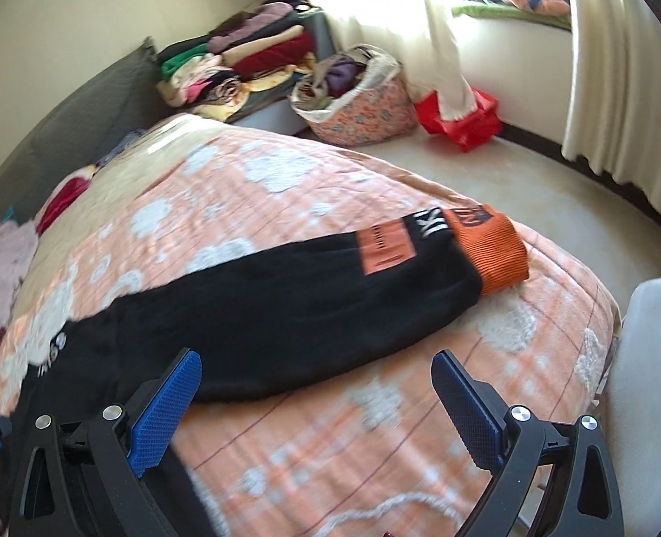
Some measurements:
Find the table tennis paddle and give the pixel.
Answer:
The camera can't see the table tennis paddle from here.
is the spot at pixel (x=338, y=506) nearer to camera compared to the spot at pixel (x=153, y=325)
Answer yes or no.
Answer:
Yes
Okay, how far behind the spot at pixel (x=371, y=423) does the spot at pixel (x=93, y=175) sit?
Answer:
The spot at pixel (x=93, y=175) is farther by 94.1 cm.
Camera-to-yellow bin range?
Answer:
I don't see any yellow bin in this image.
